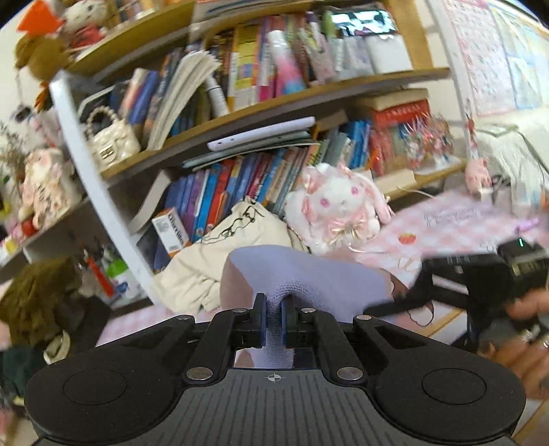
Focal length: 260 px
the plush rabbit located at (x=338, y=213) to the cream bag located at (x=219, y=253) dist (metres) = 0.260
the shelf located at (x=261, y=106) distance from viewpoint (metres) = 0.462
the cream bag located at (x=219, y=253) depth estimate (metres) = 0.537
